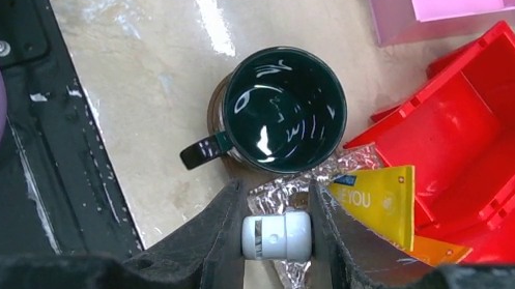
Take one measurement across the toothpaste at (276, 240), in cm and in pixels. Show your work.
Real size ≈ 1.3 cm
Edges: (276, 214), (276, 260)
Apparent size = 260 − 214 = 46 px
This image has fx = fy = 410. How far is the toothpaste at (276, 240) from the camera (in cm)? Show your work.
Depth = focal length × real size ÷ apparent size = 410 × 1.3 ÷ 46 = 11.6 cm
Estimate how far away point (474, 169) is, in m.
0.412
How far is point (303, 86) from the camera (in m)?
0.325
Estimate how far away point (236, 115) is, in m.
0.350
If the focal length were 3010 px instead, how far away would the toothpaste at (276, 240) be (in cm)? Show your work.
Depth = focal length × real size ÷ apparent size = 3010 × 1.3 ÷ 46 = 85.1 cm
